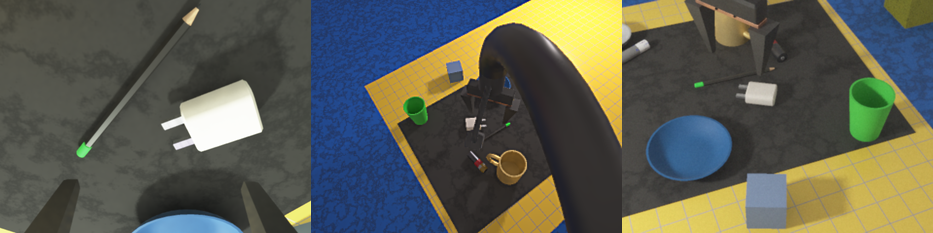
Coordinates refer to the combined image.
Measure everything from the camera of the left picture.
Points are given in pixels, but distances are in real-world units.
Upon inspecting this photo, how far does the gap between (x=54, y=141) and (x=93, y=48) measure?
9.2 cm

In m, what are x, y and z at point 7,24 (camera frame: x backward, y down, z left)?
(-0.149, -0.056, 0.090)

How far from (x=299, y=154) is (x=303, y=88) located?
68 millimetres

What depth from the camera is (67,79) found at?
172mm

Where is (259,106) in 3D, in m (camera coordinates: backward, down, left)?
(-0.186, -0.007, -0.078)

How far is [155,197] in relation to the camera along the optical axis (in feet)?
0.824

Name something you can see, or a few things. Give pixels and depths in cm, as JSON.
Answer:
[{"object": "bowl", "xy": [187, 228], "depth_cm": 27.8}, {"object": "plug", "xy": [217, 117], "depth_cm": 16.5}]

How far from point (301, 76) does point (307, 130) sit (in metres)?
0.053

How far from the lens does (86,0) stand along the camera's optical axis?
0.141 m

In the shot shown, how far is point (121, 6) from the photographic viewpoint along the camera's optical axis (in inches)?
5.64

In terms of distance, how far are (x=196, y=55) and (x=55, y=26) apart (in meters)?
0.090

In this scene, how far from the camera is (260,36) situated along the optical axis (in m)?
0.154

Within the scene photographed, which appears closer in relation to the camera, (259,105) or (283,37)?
(283,37)

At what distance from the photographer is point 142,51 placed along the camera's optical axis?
160 millimetres

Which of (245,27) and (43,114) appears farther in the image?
(43,114)

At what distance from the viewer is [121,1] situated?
14.2 centimetres

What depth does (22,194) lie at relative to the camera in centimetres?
24.8
